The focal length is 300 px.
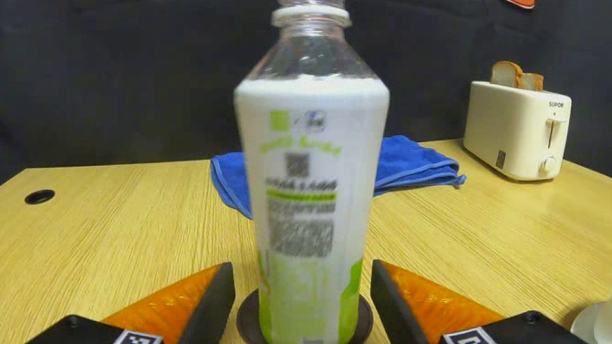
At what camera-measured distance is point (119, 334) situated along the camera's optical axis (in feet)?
0.234

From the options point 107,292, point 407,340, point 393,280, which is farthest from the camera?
point 107,292

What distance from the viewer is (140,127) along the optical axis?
46.9 centimetres

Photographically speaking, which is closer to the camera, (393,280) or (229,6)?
(393,280)

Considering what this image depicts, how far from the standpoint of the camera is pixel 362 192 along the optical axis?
118 mm

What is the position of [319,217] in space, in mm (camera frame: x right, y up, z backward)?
(5, -20, -113)

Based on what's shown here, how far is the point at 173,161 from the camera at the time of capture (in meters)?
0.500

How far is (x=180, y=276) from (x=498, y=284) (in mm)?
283

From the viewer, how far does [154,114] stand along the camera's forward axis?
0.465m

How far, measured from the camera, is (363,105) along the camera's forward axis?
0.099m

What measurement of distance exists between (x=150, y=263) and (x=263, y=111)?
229 millimetres

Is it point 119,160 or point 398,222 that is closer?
point 398,222

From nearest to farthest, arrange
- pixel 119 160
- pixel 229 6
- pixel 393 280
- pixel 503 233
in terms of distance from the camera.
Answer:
pixel 393 280 < pixel 503 233 < pixel 229 6 < pixel 119 160

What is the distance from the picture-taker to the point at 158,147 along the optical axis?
497 mm

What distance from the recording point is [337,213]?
0.374 ft

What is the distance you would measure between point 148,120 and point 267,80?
1.522 feet

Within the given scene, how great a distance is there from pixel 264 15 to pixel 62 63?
400mm

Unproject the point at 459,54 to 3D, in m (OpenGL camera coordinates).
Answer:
(0.338, 0.281, -0.524)

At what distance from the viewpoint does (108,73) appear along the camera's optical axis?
403 mm

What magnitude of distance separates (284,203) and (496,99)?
1.685 feet

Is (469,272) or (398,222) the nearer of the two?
(469,272)

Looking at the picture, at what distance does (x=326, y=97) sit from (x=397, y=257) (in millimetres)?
221

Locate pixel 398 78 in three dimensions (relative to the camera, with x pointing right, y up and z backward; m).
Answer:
(0.183, 0.207, -0.527)
